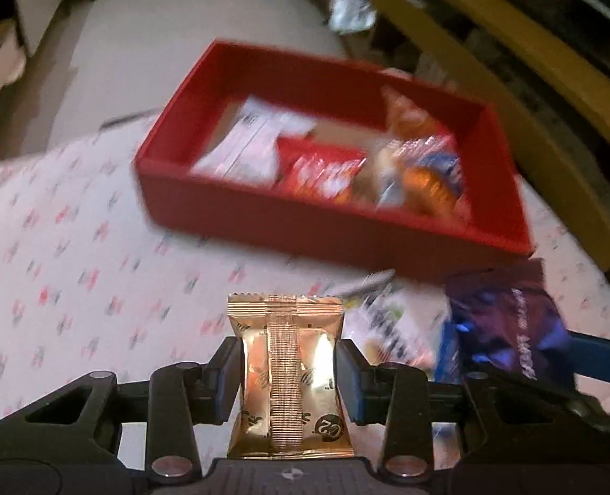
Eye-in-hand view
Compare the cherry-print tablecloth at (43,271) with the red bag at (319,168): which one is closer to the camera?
cherry-print tablecloth
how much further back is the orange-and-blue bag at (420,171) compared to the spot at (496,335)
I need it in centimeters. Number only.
15
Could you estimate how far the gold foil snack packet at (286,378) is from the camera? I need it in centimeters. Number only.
14
